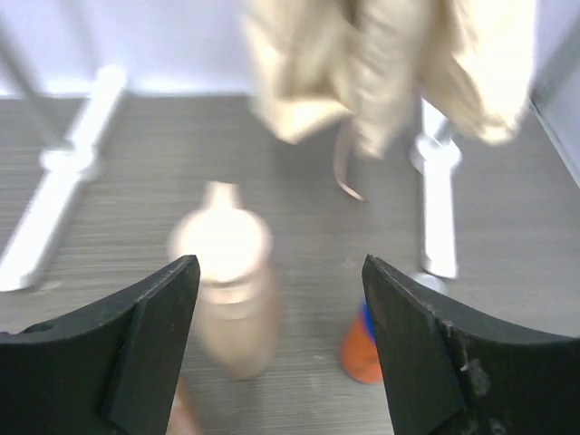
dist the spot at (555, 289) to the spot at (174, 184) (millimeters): 480
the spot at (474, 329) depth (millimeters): 73
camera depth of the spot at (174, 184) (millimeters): 479
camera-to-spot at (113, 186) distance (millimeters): 477
